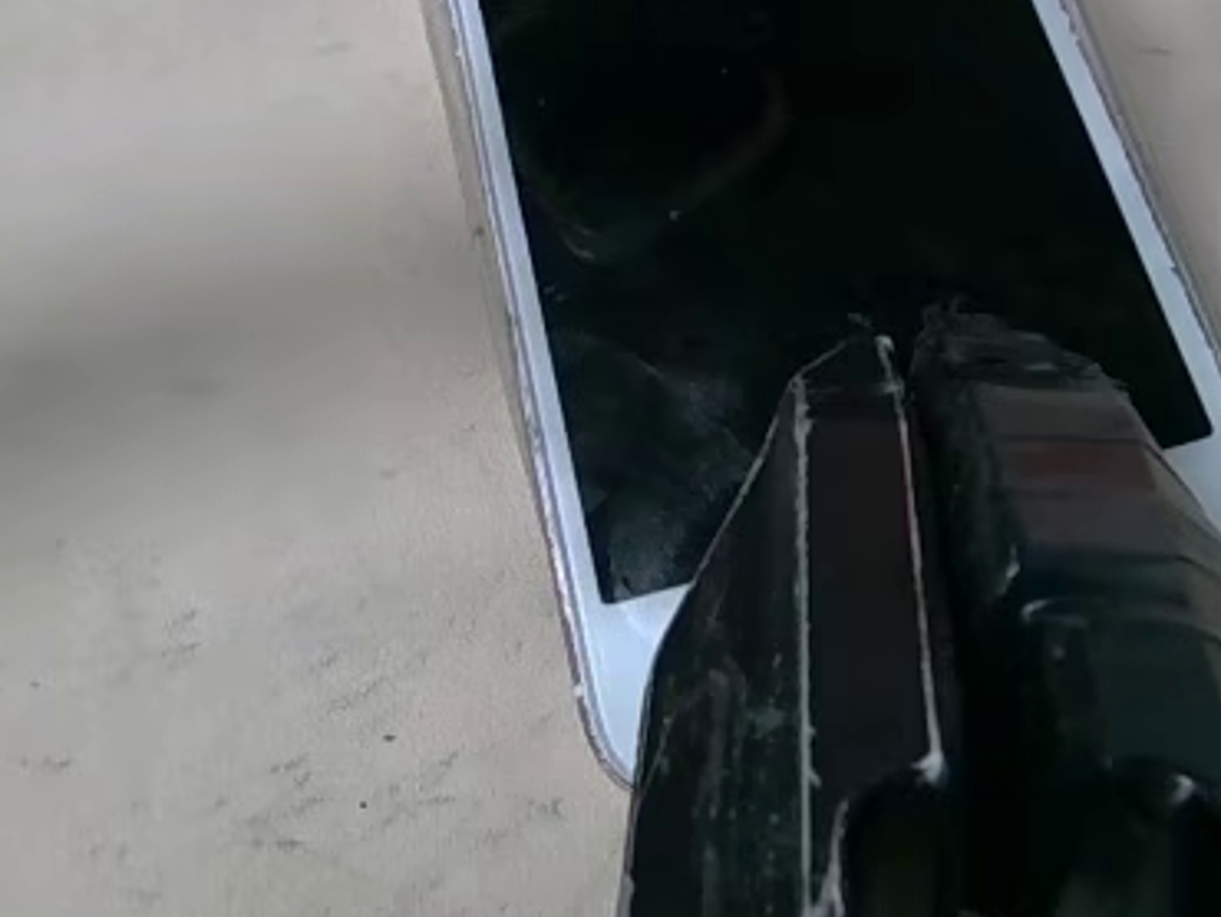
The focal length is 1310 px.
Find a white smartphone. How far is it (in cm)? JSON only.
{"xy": [777, 90], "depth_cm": 11.6}
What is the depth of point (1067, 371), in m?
0.09
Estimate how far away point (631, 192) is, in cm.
11.4
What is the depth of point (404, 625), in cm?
10.6
